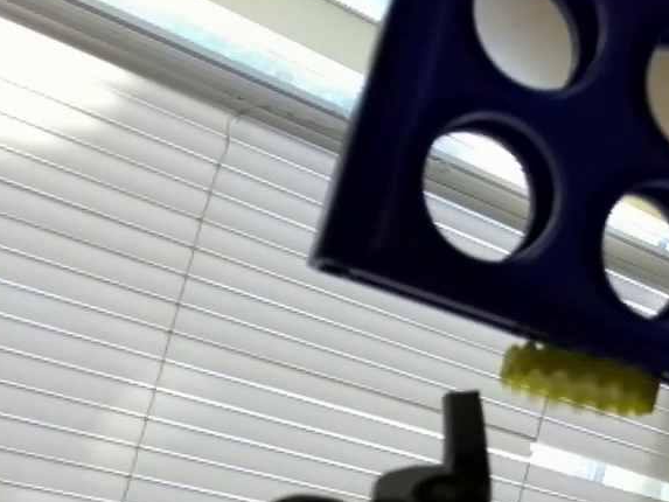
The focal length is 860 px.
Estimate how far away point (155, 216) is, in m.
0.62
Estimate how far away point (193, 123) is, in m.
0.63
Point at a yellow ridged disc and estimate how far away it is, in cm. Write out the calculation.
Position in the image: (579, 380)
Opposite edges: (503, 362), (656, 397)
Apparent size = √((656 − 503)² + (397 − 362)²) = 157 px
Physical size ≈ 2.9 cm
Distance = focal length × physical size ÷ apparent size = 860 × 2.9 ÷ 157 = 15.9 cm
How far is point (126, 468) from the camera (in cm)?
61.3
